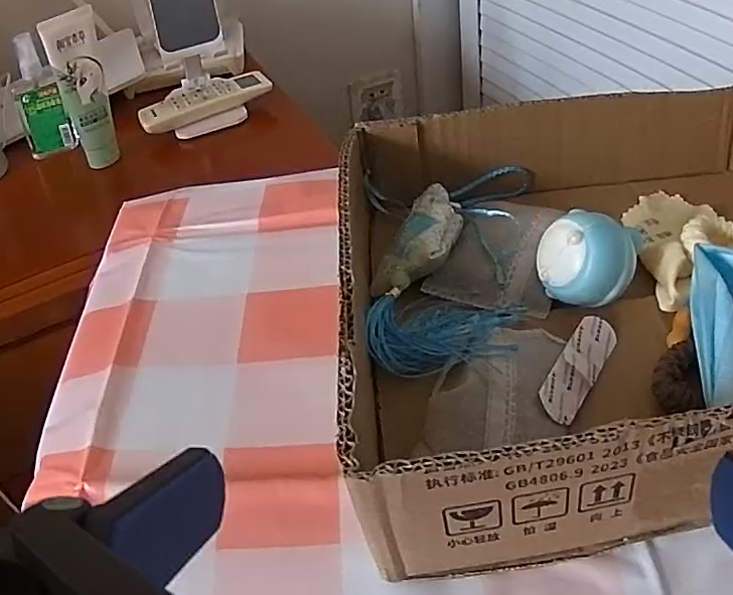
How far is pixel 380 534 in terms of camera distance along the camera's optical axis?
0.26 metres

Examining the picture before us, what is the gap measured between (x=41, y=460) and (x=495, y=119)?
317 mm

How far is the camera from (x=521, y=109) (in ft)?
1.39

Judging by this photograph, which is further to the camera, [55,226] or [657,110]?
[55,226]

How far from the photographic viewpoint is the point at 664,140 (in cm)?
43.6

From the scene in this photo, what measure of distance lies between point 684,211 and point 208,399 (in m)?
0.29

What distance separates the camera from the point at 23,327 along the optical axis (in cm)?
58.5

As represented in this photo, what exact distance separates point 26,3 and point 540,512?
0.86 meters

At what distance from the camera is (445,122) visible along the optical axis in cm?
42.8

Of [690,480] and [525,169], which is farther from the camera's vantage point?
[525,169]

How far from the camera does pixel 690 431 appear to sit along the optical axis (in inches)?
9.19

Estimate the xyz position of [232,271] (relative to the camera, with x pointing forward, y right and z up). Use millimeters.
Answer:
(453, -82, 16)

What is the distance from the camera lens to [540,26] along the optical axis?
2.896ft

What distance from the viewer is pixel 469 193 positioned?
1.498 feet

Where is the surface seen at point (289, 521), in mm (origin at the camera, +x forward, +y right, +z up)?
(317, -35, -97)

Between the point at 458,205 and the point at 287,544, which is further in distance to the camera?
the point at 458,205

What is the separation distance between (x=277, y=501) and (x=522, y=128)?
0.838ft

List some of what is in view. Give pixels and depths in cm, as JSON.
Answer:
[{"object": "pink-and-white checked tablecloth", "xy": [236, 308], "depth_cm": 42.6}, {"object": "round pale-blue toy", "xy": [588, 258], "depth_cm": 33.3}, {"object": "open cardboard box", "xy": [578, 489], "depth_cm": 24.9}, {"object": "blue tassel", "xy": [422, 238], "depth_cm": 37.6}, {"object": "wooden nightstand", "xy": [95, 207], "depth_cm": 64.1}]
